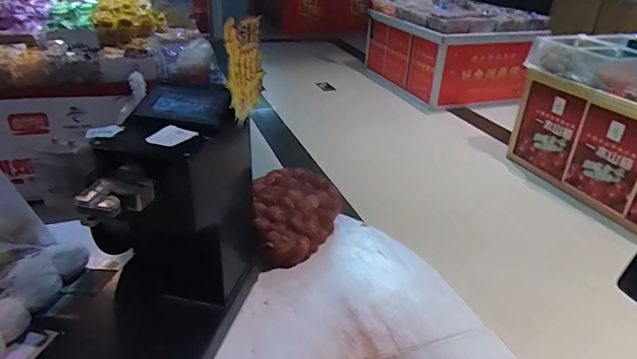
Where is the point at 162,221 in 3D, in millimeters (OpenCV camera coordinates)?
(-280, 75, 806)

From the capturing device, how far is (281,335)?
0.833 meters

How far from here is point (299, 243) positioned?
3.094 ft

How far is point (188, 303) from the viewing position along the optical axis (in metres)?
0.843

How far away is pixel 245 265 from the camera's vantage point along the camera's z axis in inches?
36.15

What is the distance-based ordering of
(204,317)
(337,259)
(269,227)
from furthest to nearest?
1. (337,259)
2. (269,227)
3. (204,317)

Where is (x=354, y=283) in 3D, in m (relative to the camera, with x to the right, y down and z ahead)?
(0.078, 0.223, 0.963)

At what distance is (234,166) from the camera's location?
84.3cm

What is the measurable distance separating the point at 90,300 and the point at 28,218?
11.95 inches

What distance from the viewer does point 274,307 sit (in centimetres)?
90.4

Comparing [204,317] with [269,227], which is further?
[269,227]

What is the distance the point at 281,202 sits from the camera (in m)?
0.971

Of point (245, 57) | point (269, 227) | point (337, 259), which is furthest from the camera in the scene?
point (337, 259)

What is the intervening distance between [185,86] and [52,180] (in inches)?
10.71

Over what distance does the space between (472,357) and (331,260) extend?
0.371 metres

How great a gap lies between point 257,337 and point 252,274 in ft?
0.481

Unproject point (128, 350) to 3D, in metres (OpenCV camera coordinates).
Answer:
(-0.344, 0.308, 0.811)

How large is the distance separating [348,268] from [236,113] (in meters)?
0.482

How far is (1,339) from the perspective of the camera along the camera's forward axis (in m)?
0.750

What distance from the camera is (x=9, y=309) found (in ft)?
2.599

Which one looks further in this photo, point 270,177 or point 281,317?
point 270,177

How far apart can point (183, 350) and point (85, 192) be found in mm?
363

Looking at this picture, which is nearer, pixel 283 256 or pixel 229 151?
pixel 229 151
